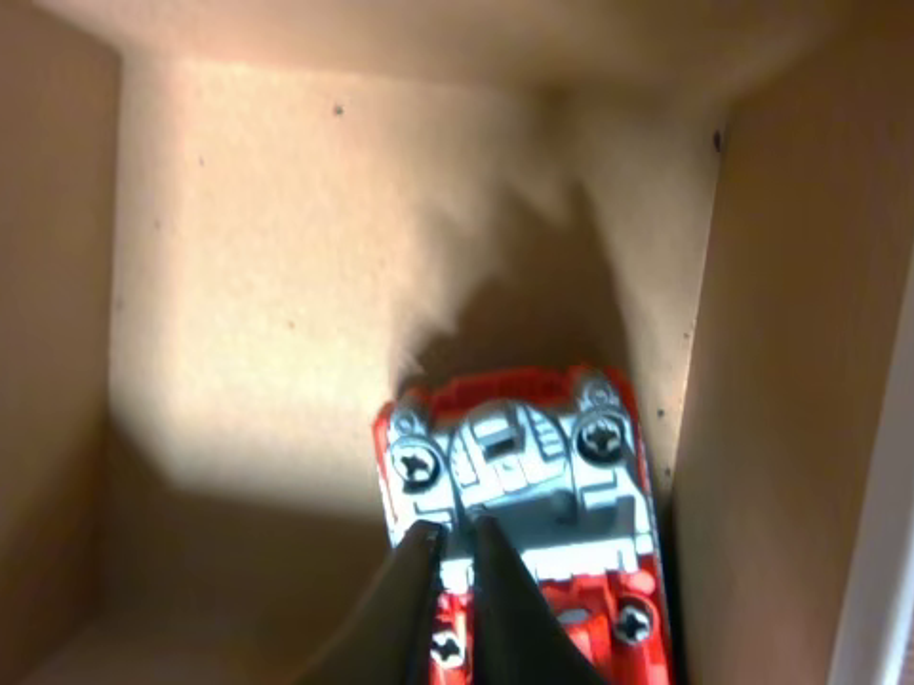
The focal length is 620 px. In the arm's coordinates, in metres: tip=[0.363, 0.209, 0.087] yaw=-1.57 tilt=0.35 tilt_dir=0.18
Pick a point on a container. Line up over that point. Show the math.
Container: at (233, 212)
Where the gripper would land: (465, 487)
Gap right in the picture ≈ -0.073 m
Gap up in the picture ≈ 0.065 m
Picture right, in the arm's axes = (cos(yaw), sin(yaw)) = (cos(-1.57), sin(-1.57)) = (0.001, -1.000)
Picture up, in the arm's axes = (-sin(yaw), cos(yaw)) = (1.000, 0.001)
Move = gap right · picture right + gap up · picture up = -0.073 · (0.001, -1.000) + 0.065 · (1.000, 0.001) = (0.065, 0.073) m
New position = tip + move = (0.363, 0.209) + (0.065, 0.073) = (0.428, 0.282) m
Length of the move = √(0.065² + 0.073²) = 0.098 m
Lined up to begin with (within 0.02 m)? 0.098 ≥ 0.02, so no
